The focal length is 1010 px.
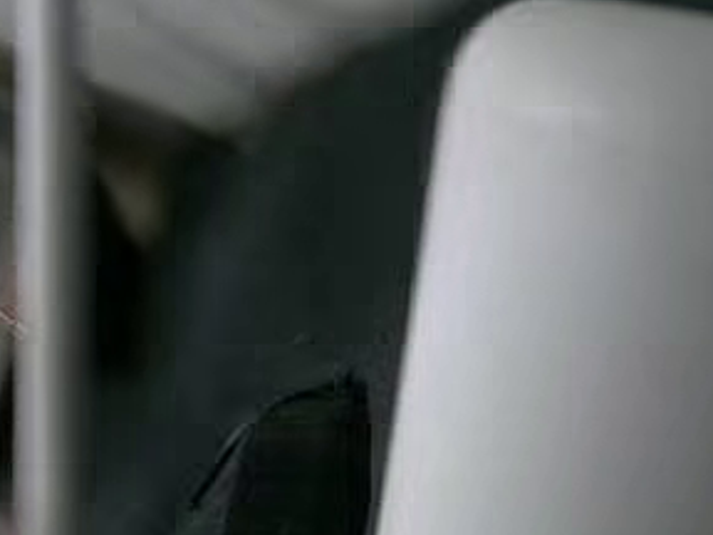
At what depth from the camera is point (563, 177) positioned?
0.052 metres

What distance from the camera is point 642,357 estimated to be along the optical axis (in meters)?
0.051

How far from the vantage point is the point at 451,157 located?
5.8 centimetres

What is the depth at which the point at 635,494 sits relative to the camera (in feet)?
0.169

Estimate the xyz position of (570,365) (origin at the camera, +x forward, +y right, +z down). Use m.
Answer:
(0.052, 0.011, 0.005)

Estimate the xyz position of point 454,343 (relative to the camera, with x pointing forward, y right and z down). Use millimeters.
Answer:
(56, 5, 4)

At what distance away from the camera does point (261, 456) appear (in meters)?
0.077

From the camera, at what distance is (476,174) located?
0.182 feet

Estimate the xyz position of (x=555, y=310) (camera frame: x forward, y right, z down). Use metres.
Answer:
(0.052, 0.010, 0.002)

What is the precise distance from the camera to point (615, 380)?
51 mm

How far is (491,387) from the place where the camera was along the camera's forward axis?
0.054 meters

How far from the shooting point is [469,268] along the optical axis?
0.056m
